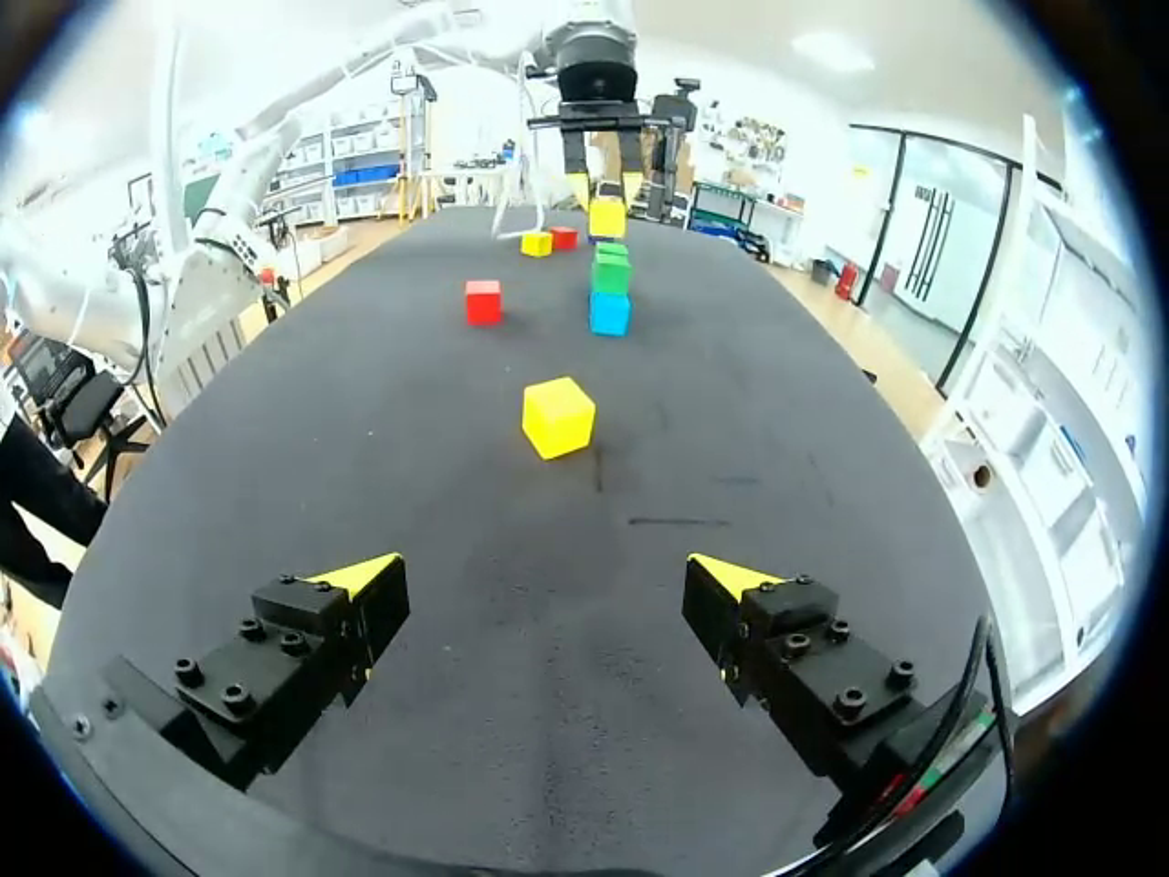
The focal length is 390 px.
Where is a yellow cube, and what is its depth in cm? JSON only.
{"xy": [558, 410], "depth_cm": 20.3}
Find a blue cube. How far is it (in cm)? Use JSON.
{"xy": [610, 311], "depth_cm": 32.2}
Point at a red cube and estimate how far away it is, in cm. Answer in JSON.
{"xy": [484, 293], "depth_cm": 31.7}
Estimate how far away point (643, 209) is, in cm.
310.2
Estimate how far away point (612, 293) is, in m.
0.324
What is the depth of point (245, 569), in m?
0.136
